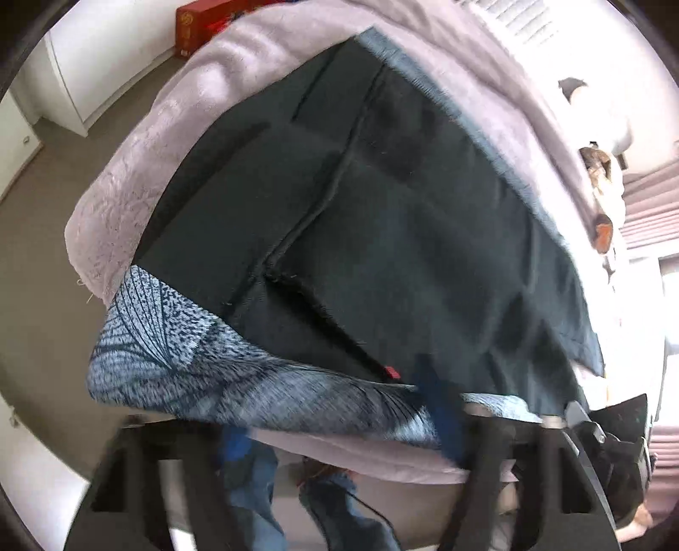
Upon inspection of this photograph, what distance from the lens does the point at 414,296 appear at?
0.492 feet

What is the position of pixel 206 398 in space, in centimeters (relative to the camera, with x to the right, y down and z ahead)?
(-5.6, 4.6, 9.2)

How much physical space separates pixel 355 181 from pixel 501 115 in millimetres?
351

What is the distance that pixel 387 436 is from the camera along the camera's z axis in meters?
0.11

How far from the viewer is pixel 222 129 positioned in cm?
11.9

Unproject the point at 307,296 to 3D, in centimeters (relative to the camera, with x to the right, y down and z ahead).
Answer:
(-1.6, 0.4, 12.4)

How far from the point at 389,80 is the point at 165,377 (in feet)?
0.89

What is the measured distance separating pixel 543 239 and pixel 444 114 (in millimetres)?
200

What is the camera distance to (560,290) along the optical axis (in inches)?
11.18

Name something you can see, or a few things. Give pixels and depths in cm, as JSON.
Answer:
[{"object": "blue leaf-print mat", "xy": [178, 365], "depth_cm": 9.3}, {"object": "dark pants", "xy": [382, 237], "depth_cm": 14.4}]

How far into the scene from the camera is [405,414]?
4.36 inches

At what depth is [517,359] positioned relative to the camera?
0.20 meters

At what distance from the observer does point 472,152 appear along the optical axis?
21.8 cm

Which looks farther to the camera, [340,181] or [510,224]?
[510,224]

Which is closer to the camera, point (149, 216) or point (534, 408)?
point (149, 216)

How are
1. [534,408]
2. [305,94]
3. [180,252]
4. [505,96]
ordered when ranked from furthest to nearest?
[505,96] → [534,408] → [305,94] → [180,252]

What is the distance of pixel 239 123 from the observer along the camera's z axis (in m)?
0.12

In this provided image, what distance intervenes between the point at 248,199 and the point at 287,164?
3.0 cm
